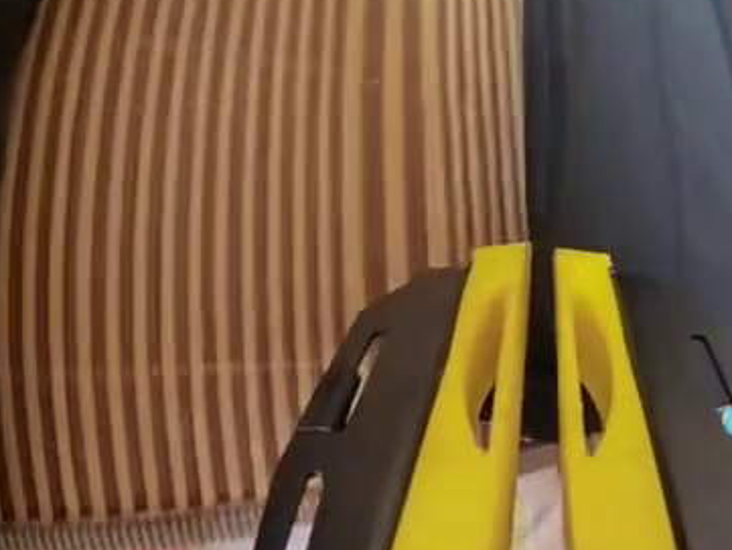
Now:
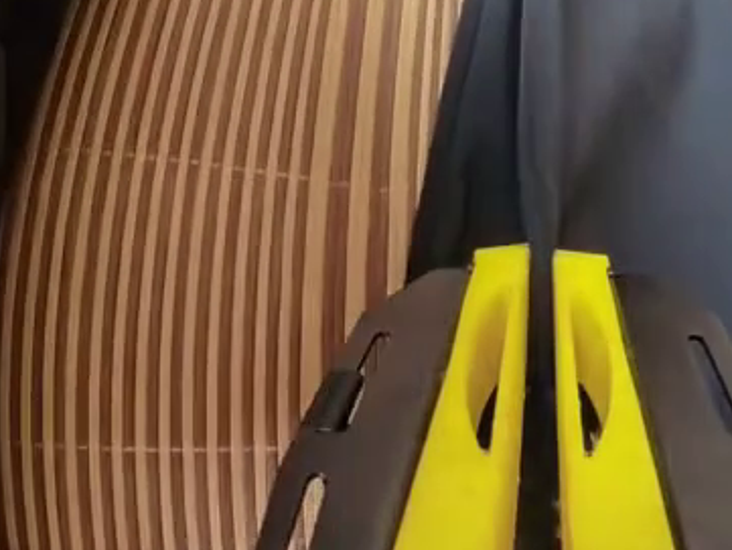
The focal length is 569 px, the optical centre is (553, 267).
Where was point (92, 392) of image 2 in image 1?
[108, 305]
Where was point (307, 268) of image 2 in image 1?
[342, 165]
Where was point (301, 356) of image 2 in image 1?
[338, 257]
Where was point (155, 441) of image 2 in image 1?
[181, 357]
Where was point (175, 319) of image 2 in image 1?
[202, 219]
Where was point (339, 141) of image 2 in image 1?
[369, 35]
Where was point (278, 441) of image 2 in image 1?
[318, 351]
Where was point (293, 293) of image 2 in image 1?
[328, 190]
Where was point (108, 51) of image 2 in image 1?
out of view
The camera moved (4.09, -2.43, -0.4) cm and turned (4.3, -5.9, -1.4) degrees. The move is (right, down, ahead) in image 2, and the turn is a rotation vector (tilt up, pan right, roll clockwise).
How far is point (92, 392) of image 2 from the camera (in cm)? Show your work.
Same point in image 1: (108, 305)
Lens distortion: too large to triangulate
Depth by eye: about 15.9 cm
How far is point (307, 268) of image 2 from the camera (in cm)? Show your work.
Same point in image 1: (342, 165)
Lens distortion: too large to triangulate
Depth by eye: about 21.2 cm
